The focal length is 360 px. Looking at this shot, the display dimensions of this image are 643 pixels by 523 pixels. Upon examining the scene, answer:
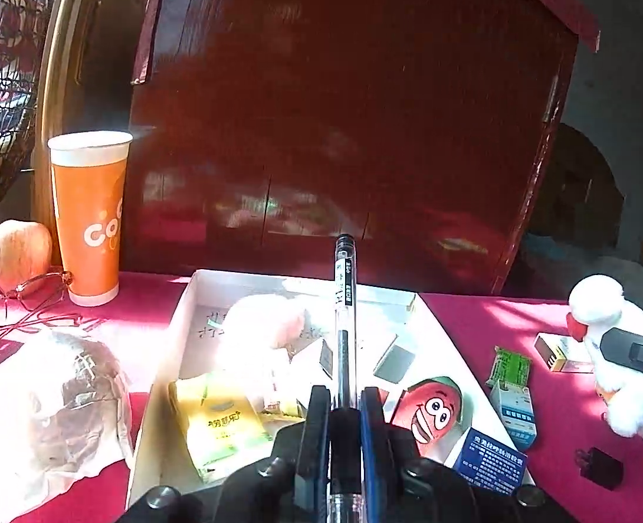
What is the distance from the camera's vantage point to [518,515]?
5.0 centimetres

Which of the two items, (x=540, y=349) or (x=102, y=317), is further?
(x=540, y=349)

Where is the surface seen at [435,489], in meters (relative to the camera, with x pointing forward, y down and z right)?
(0.062, 0.047, 0.023)

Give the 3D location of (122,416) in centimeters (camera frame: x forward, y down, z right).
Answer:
(18.1, 8.9, -12.2)

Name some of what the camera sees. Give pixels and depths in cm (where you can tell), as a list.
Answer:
- pink plush [260,326]: 29.6 cm
- tomato-face pack [431,414]: 23.4 cm
- yellow packet [219,420]: 21.0 cm
- apple [21,255]
- black gel pen [344,349]: 13.1 cm
- black plug [599,467]: 21.2 cm

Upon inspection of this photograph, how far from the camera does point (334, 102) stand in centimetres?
37.1

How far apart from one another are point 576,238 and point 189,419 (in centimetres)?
268.7

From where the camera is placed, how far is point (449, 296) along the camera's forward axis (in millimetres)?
503

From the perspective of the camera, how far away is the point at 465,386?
0.914 ft

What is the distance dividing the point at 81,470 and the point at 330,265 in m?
0.362

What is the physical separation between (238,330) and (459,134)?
0.345 meters

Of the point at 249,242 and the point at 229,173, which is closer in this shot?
the point at 229,173

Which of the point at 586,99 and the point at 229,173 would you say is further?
the point at 586,99

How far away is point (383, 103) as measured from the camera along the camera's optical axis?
0.381 meters

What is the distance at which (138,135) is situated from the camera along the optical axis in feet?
1.116

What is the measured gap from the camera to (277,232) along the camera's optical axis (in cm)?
42.5

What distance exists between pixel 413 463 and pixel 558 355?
0.410 m

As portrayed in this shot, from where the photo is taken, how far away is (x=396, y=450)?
3.19 inches
